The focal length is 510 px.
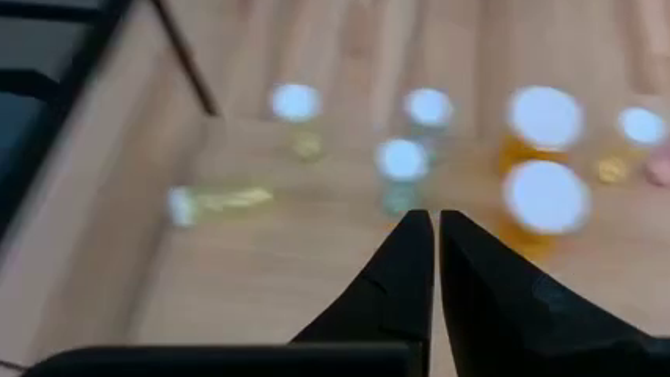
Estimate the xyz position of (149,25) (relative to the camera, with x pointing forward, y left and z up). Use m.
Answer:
(0.520, 0.183, 0.162)

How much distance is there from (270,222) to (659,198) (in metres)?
0.28

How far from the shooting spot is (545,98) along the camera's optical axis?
30.9 centimetres

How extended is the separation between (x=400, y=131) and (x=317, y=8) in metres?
0.17

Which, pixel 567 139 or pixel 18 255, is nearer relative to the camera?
pixel 567 139

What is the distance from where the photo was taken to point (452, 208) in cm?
35.2

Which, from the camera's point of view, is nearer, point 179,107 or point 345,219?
point 345,219

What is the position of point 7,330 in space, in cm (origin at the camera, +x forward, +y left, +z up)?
(38.8, 22.5, -9.7)

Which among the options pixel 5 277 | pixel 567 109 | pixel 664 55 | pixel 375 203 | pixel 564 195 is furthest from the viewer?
pixel 664 55

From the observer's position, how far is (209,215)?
366mm

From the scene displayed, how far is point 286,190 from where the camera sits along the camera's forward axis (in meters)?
0.37

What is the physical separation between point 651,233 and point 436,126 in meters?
0.17

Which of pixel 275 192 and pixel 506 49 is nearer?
pixel 275 192

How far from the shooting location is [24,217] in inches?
16.88

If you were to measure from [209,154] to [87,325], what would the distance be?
144mm

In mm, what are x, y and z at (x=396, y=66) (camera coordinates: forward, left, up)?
(472, -58, 115)

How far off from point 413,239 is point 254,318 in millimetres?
260

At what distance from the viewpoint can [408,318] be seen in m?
0.06

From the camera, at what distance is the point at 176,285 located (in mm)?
345

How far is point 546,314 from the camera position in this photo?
62 millimetres

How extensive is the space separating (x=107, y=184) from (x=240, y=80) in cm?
14.2

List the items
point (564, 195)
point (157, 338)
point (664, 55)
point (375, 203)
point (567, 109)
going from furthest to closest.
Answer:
point (664, 55) → point (375, 203) → point (157, 338) → point (567, 109) → point (564, 195)

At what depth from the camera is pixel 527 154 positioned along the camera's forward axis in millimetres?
311
